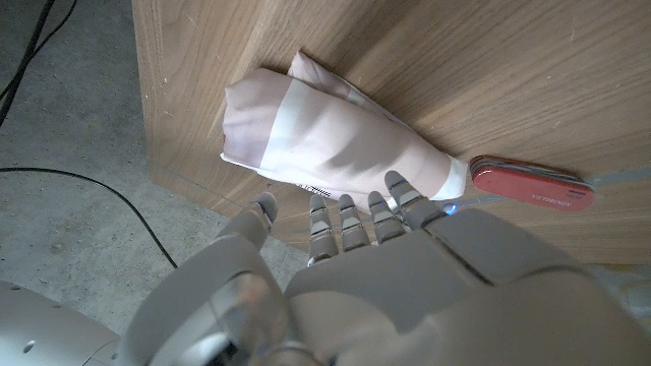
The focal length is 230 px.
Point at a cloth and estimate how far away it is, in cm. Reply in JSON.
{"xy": [310, 133], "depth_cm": 23.0}
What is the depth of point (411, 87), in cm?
22.4
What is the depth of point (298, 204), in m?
0.582
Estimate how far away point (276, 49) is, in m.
0.232
